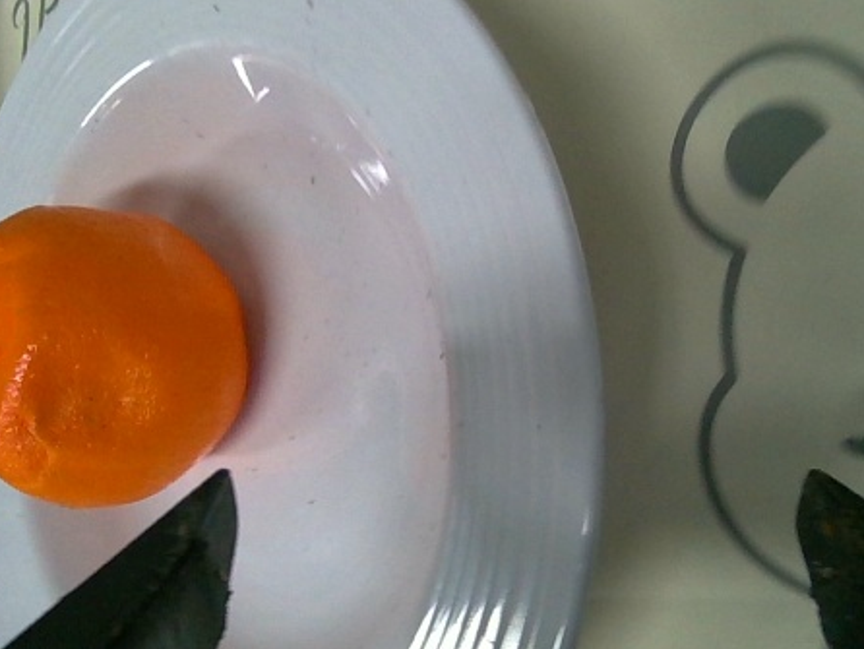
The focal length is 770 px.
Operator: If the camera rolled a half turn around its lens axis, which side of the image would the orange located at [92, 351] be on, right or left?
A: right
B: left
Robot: A
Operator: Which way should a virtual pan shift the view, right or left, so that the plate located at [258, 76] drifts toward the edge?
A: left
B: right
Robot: B
